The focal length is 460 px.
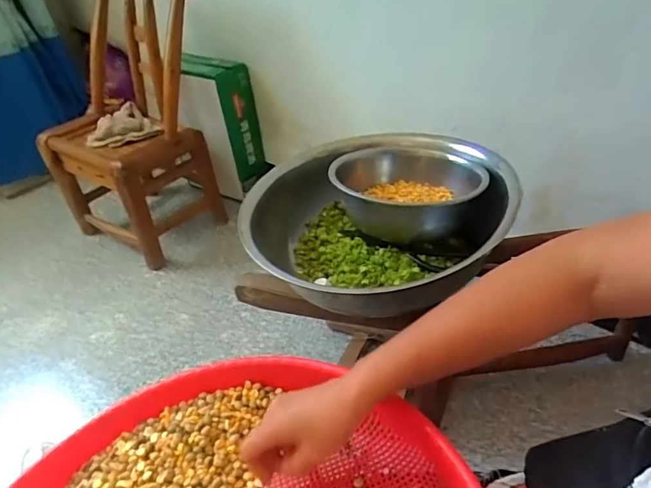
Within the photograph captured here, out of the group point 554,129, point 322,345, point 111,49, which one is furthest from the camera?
point 111,49

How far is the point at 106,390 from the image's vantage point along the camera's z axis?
1.005 metres

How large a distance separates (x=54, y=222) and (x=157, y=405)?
1.226 metres

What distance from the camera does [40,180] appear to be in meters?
1.661

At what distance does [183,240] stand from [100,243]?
235mm

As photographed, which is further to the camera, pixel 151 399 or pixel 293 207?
pixel 293 207

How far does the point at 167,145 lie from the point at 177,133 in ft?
0.228

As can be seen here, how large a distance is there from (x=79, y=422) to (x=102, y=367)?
13.7cm

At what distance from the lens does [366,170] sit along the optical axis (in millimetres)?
770

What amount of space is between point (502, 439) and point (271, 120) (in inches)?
40.65

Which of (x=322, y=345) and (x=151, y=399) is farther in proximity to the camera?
(x=322, y=345)

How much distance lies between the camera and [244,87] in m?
1.347

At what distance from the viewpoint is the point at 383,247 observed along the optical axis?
66.0 centimetres

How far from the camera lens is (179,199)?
1.564m

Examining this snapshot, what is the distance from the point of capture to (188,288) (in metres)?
1.250

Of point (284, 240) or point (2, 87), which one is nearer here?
point (284, 240)

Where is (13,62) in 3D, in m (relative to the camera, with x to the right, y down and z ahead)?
(-0.940, -0.542, 1.544)

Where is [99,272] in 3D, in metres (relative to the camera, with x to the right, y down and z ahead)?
(-0.615, 0.085, 1.318)

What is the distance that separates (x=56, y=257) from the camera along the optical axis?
1374 millimetres

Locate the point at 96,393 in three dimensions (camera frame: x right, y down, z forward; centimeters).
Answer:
(-48.7, 32.3, 100.1)

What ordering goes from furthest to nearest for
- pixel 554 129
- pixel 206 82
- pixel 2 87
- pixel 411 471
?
pixel 2 87, pixel 206 82, pixel 554 129, pixel 411 471

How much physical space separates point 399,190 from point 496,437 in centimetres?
51.5

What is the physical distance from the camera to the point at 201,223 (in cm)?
144.6
